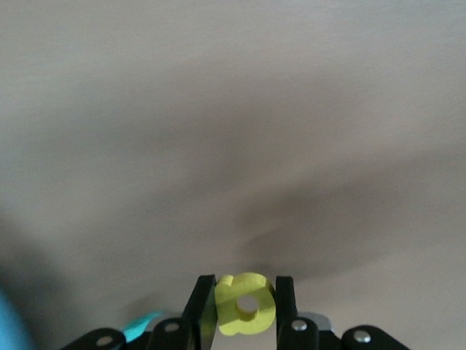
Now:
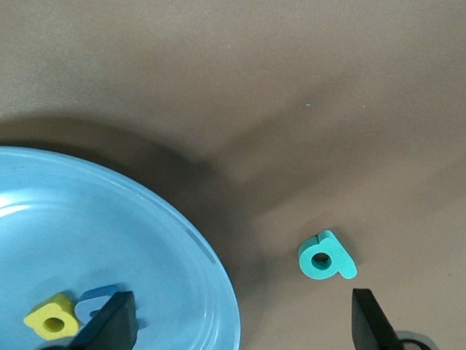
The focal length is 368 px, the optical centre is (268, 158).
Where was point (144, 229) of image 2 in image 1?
out of view
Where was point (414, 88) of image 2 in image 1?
[239, 185]
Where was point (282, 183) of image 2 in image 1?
[102, 261]
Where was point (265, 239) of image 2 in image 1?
[84, 316]
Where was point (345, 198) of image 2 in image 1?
[170, 285]
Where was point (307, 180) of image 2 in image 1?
[129, 261]
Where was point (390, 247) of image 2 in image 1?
[220, 341]
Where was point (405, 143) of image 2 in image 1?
[231, 238]
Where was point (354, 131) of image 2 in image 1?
[178, 220]
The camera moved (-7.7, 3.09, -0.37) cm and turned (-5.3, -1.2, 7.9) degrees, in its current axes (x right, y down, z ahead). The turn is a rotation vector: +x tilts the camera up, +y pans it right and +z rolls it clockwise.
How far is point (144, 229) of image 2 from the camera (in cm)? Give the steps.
Match in image 1: out of view, so can't triangulate
Depth by eye ≈ 18.7 cm
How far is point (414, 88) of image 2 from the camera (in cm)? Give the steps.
Match in image 1: (239, 185)
Lens distortion: small
Without the rotation = (239, 185) rotated by (5.3, 1.2, -7.9) degrees = (248, 154)
Disparity in x = 248 − 414 = -166 px
Pixels from centre = 248 − 268 = -20 px
Depth = (focal length × move right − pixels from centre × move ahead) / disparity = (368 × (-7.7) − (-20) × (-0.37)) / (-166) = (-2833.6 − 7.4) / (-166) = -2841 / (-166) = 17.1 cm
